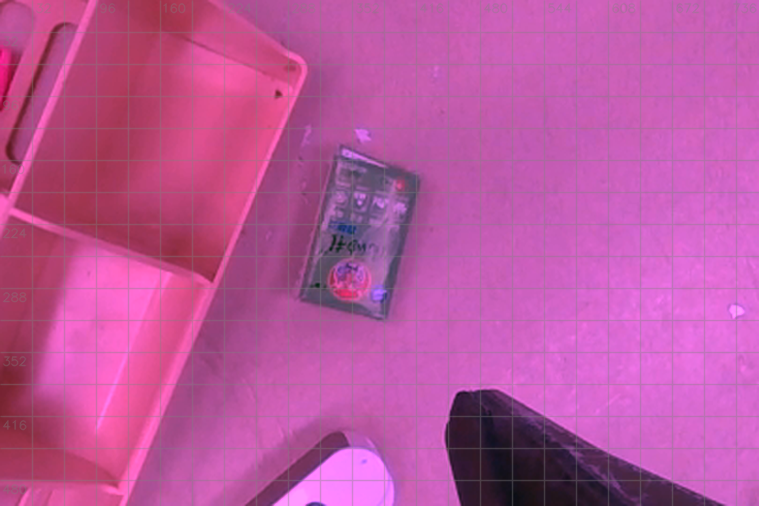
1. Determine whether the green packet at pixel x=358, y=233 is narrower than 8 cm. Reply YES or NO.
YES.
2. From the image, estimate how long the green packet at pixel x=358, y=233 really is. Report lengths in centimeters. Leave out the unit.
5.6
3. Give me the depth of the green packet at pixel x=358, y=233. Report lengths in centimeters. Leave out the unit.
29.8
